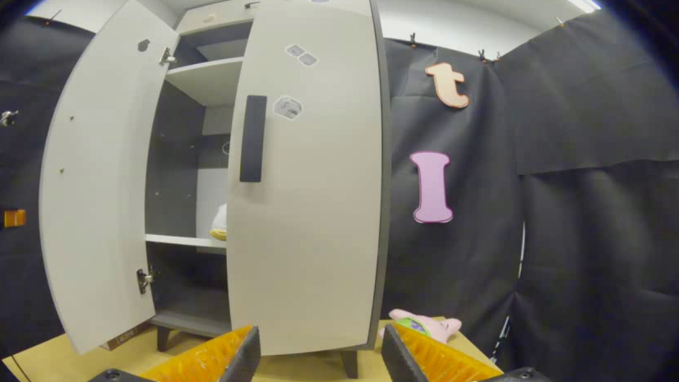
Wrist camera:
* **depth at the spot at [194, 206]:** 71.5 centimeters.
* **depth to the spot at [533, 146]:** 89.4 centimeters.
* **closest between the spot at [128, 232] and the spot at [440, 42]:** The spot at [128, 232].
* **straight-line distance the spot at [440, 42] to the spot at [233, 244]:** 154.2 centimeters.
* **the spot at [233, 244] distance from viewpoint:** 41.0 centimeters.
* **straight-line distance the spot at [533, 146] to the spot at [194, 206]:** 131.5 centimeters.
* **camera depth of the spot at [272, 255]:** 42.3 centimeters.
